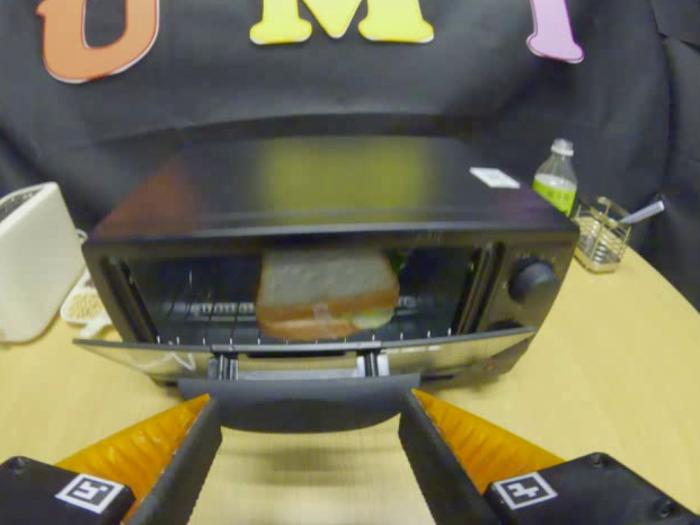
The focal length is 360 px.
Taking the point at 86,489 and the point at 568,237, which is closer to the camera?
the point at 86,489

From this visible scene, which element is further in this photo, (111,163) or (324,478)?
(111,163)

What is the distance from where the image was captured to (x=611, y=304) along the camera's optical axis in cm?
42.8

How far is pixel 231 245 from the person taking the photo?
0.665ft

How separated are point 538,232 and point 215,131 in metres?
0.642

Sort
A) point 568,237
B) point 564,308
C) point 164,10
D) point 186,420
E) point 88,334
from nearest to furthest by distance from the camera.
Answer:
point 186,420
point 568,237
point 88,334
point 564,308
point 164,10

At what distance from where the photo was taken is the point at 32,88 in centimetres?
46.4

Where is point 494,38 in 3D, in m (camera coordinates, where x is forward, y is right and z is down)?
(0.612, 0.343, -0.569)

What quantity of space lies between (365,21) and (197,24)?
34.1 centimetres

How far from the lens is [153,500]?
6.5cm

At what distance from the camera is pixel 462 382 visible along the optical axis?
1.053 feet

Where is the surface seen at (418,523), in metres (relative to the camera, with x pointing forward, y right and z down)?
(0.194, 0.058, 0.218)

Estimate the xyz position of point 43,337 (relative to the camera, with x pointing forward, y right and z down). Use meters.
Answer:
(0.324, -0.381, 0.111)

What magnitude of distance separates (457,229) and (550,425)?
0.239 m

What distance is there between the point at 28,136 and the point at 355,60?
754 mm

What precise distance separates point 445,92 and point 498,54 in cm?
18.7

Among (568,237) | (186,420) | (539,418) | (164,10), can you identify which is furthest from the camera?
(164,10)

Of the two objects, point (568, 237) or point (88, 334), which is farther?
point (88, 334)

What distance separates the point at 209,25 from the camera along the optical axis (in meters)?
0.530

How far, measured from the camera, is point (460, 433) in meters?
0.114

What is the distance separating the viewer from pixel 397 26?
1.939 feet

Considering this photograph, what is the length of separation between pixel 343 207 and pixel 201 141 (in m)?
0.563

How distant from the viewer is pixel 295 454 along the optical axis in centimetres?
25.1
